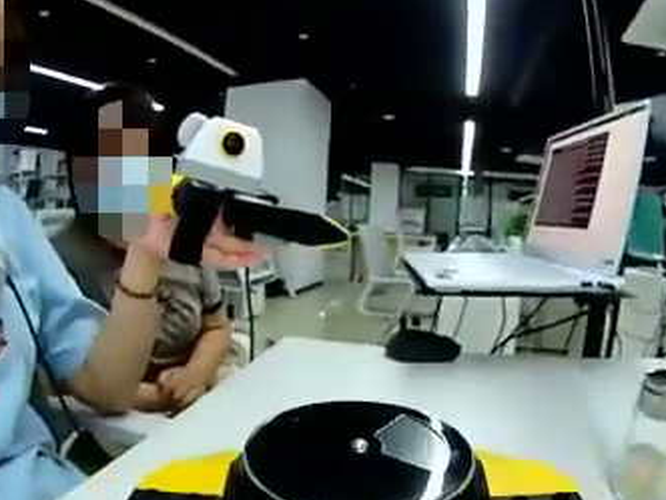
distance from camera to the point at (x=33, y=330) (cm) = 34
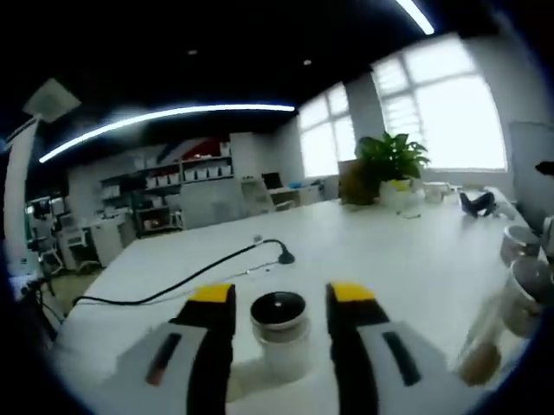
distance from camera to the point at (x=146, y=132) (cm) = 367
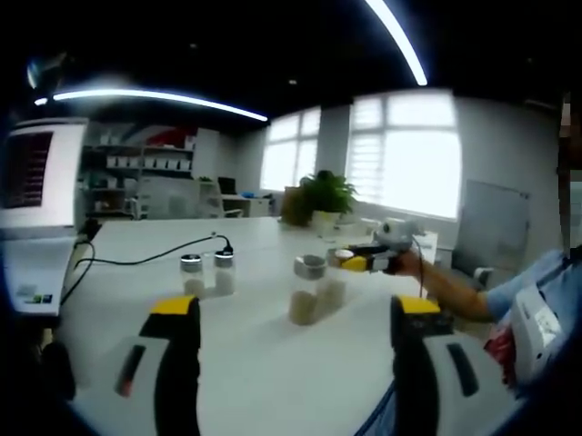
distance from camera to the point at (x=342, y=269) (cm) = 35
